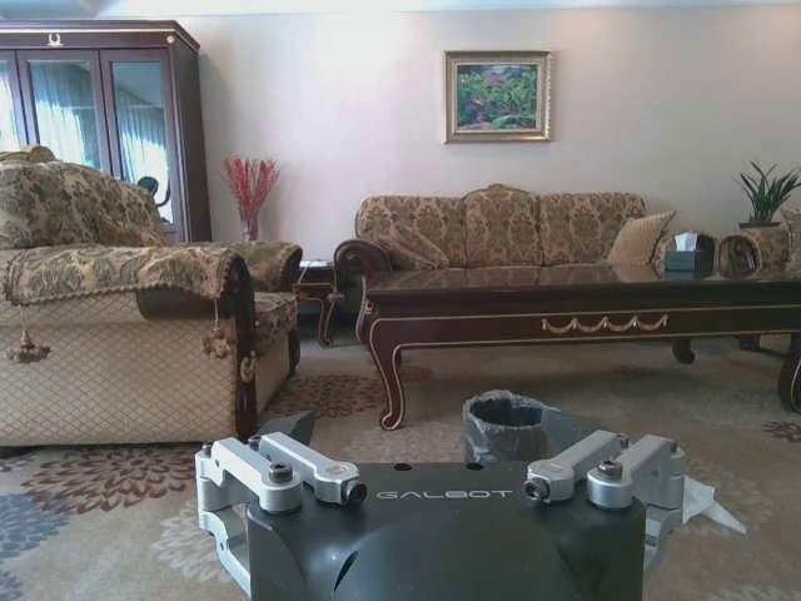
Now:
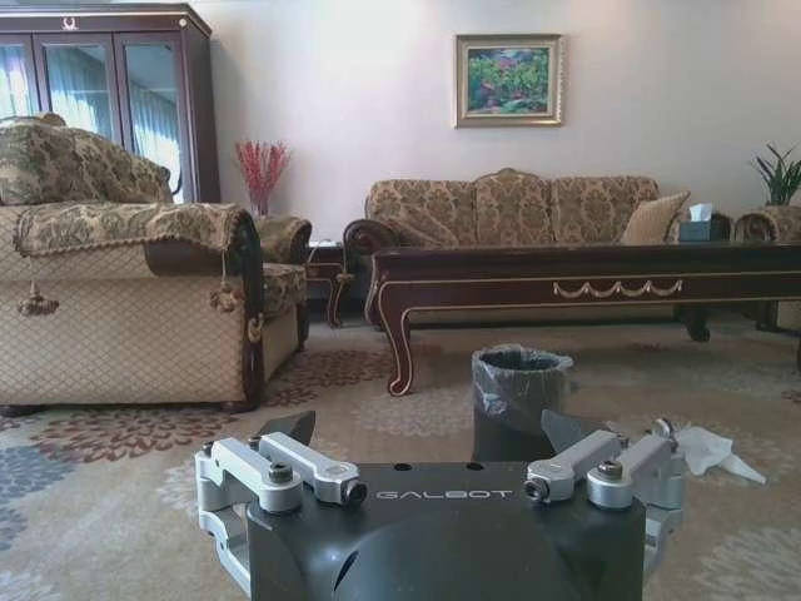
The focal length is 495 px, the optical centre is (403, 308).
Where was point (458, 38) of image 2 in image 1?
[447, 54]
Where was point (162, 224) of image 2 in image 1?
[154, 272]
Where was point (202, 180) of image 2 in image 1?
[190, 194]
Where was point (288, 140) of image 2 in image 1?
[278, 156]
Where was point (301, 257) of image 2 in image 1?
[291, 280]
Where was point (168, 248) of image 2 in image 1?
[160, 295]
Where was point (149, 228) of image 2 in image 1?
[141, 276]
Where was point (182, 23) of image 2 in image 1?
[169, 40]
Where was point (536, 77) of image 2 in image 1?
[525, 93]
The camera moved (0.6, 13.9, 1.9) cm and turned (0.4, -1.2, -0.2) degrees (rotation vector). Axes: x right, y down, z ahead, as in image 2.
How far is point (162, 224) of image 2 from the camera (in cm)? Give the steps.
Same point in image 1: (154, 272)
Lens distortion: small
Without the rotation = (154, 272) rotated by (-0.4, 1.2, 0.2) degrees = (167, 275)
Disparity in y = 275 − 224 = 51 px
Pixels from centre = 275 − 308 = -33 px
Depth = (focal length × move down − pixels from centre × move ahead) ÷ disparity = (495 × 13.9 − (-33) × 1.9) ÷ 51 = (6880.5 − (-62.7)) ÷ 51 = 6943.2 ÷ 51 = 136.1 cm
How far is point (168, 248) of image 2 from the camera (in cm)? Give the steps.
Same point in image 1: (160, 295)
Lens distortion: small
Without the rotation = (160, 295) rotated by (-0.4, 1.2, 0.2) degrees = (173, 298)
Disparity in y = 298 − 248 = 50 px
Pixels from centre = 298 − 308 = -10 px
Depth = (focal length × move down − pixels from centre × move ahead) ÷ disparity = (495 × 13.9 − (-10) × 1.9) ÷ 50 = (6880.5 − (-19)) ÷ 50 = 6899.5 ÷ 50 = 138.0 cm
